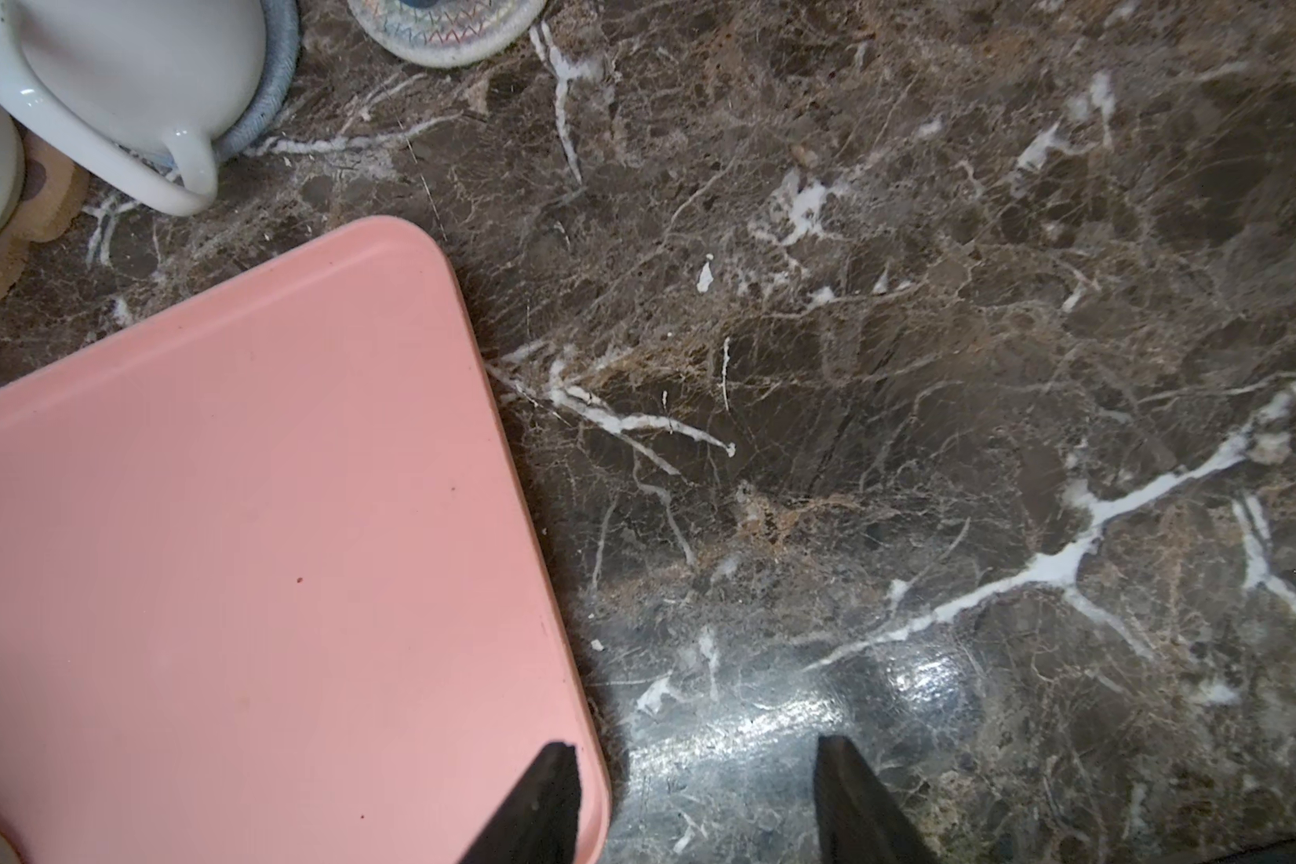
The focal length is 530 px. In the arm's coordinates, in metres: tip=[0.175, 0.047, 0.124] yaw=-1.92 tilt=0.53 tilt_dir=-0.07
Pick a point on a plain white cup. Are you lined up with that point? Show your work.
Plain white cup: pixel (136, 73)
Spot straight below the gripper: (740, 614)
Error right in the picture ≈ -0.224 m
Error up in the picture ≈ 0.195 m
Picture right, in the arm's axes = (cos(yaw), sin(yaw)) = (cos(-1.92), sin(-1.92)) = (-0.342, -0.940)
Picture up, in the arm's axes = (-sin(yaw), cos(yaw)) = (0.940, -0.342)
Move = error right × picture right + error up × picture up = -0.224 × (-0.342, -0.940) + 0.195 × (0.940, -0.342) = (0.260, 0.144) m
New position = tip + move = (0.175, 0.047) + (0.260, 0.144) = (0.435, 0.191) m
Length of the move = √(0.260² + 0.144²) = 0.297 m
Lined up (within 0.02 m)? 0.297 ≥ 0.02, so no
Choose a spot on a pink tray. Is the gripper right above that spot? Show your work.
Pink tray: pixel (262, 681)
Spot straight below the gripper: (740, 614)
Error right in the picture ≈ -0.212 m
Error up in the picture ≈ -0.032 m
Picture right, in the arm's axes = (cos(yaw), sin(yaw)) = (cos(-1.92), sin(-1.92)) = (-0.342, -0.940)
Picture up, in the arm's axes = (-sin(yaw), cos(yaw)) = (0.940, -0.342)
Move = error right × picture right + error up × picture up = -0.212 × (-0.342, -0.940) + (-0.032) × (0.940, -0.342) = (0.042, 0.210) m
New position = tip + move = (0.175, 0.047) + (0.042, 0.210) = (0.217, 0.257) m
Length of the move = √(0.042² + 0.210²) = 0.214 m
Lined up (within 0.02 m)? 0.214 ≥ 0.02, so no
